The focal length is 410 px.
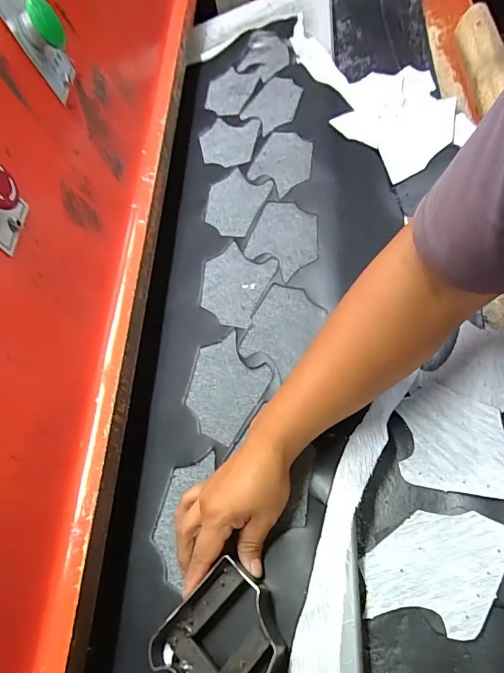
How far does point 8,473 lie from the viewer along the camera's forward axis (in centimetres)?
32.2

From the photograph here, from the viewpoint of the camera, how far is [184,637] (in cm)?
30.8

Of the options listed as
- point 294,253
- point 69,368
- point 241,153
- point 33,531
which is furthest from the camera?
point 241,153

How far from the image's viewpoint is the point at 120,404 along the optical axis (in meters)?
0.43

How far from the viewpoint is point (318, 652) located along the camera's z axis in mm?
283

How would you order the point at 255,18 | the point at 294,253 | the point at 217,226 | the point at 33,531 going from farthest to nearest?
the point at 255,18, the point at 217,226, the point at 294,253, the point at 33,531

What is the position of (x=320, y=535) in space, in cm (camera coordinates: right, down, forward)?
(6.2, 18.2, 33.5)

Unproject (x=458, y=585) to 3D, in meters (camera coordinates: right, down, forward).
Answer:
(0.175, 0.212, 0.297)

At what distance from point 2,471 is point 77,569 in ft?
0.34

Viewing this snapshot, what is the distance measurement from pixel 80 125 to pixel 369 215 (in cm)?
34.5

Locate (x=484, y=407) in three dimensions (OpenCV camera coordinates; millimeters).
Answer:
(219, 70, 363)

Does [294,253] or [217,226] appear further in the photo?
[217,226]

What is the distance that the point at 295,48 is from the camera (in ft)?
2.50

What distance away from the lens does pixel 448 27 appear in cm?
70.4

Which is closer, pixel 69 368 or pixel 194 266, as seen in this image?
pixel 69 368

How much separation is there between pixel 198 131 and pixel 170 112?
0.07m

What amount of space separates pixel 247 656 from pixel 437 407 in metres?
0.29

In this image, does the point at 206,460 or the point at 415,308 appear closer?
the point at 415,308

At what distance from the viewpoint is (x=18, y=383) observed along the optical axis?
35.4 cm

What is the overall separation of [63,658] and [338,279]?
461mm

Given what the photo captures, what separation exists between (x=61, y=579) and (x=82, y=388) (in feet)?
0.59

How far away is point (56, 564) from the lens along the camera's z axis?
1.077 ft

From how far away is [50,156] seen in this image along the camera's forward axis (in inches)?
18.23
